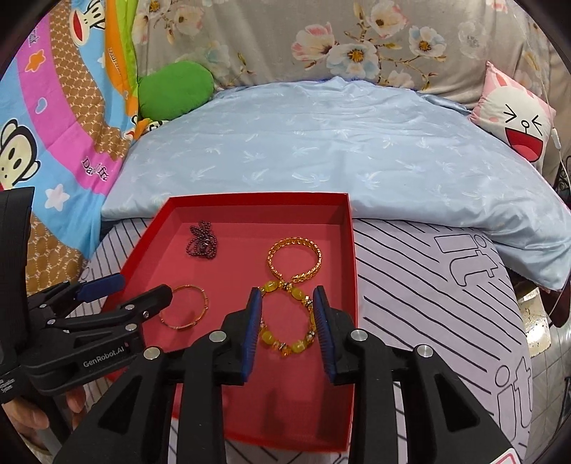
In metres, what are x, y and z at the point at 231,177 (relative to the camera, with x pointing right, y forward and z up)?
(-0.083, 0.317, 0.094)

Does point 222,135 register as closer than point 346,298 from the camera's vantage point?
No

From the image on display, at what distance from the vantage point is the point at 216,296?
0.727ft

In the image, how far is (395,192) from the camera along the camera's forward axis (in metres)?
0.259

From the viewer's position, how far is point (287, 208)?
264 mm

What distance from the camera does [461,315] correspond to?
0.550ft

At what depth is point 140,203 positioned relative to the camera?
302mm

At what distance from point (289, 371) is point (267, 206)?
185 mm

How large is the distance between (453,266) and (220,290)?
0.893ft

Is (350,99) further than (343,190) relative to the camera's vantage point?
Yes

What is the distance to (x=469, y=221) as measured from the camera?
0.761 ft

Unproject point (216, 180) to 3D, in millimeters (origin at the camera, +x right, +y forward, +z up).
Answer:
(-107, 316, 91)

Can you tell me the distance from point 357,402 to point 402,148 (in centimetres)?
41.6

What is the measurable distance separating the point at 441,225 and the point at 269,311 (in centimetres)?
25.1

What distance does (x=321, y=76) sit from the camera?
2.449ft

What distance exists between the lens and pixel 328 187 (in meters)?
0.275

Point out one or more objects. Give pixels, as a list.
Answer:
- yellow bead bracelet (287, 319)

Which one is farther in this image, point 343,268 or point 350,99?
point 350,99
